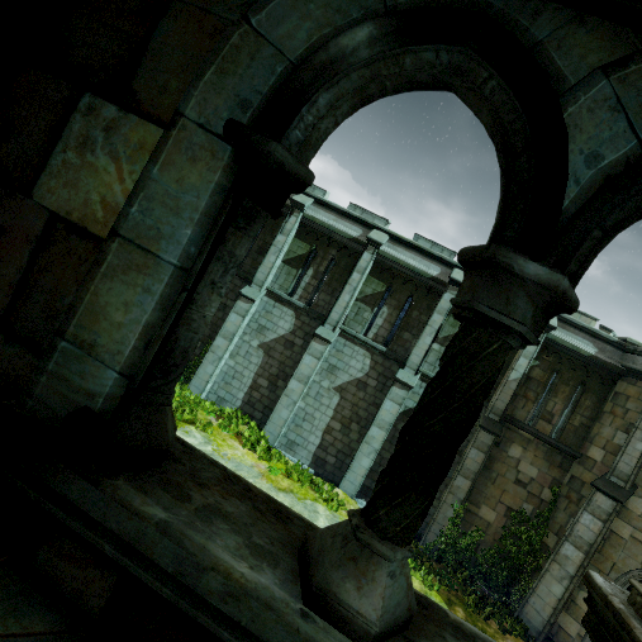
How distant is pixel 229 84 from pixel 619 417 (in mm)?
17476

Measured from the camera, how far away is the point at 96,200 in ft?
4.61

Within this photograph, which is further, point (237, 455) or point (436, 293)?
point (436, 293)

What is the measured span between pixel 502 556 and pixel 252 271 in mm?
15042

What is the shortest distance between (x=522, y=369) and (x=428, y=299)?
4466mm

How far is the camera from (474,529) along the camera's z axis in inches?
580

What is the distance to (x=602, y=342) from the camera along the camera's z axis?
48.8ft

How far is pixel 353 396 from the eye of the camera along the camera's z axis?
655 inches

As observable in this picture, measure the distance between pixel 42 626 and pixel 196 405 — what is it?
15.4 m

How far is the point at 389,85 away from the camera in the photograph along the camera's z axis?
132 cm

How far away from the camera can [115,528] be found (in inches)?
48.2

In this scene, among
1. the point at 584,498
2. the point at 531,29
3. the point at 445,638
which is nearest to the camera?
the point at 531,29

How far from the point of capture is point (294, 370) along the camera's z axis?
17.2 metres

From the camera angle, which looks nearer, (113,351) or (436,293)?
(113,351)

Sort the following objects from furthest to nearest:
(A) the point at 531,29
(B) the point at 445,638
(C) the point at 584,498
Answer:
1. (C) the point at 584,498
2. (B) the point at 445,638
3. (A) the point at 531,29

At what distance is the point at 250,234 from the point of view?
1403 millimetres

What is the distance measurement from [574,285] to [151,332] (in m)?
1.30

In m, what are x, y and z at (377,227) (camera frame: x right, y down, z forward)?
(2.41, -3.95, 16.86)

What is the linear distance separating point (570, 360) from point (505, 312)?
1685 centimetres

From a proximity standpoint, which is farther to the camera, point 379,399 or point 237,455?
point 379,399

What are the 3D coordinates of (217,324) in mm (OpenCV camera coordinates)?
(-4527, 155, 18088)

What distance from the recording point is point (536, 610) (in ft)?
42.7

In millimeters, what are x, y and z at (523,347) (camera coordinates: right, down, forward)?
(623, 82, 1212)
